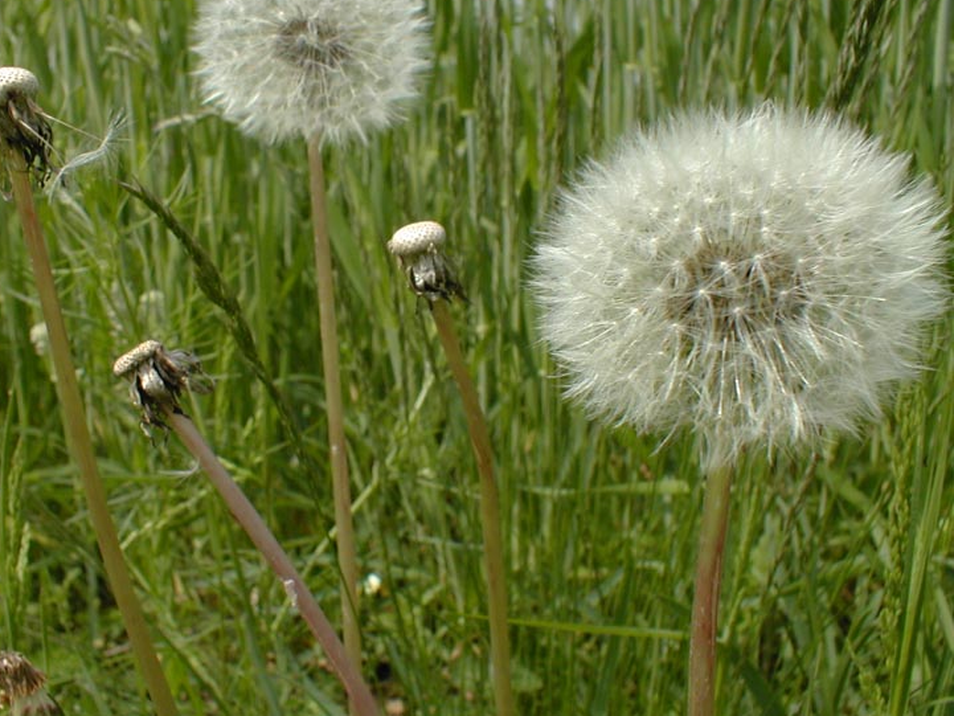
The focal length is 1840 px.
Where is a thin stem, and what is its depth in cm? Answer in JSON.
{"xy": [335, 397], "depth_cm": 35.5}
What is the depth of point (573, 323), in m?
0.288
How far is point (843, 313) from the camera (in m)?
0.276
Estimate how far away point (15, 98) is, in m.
0.260
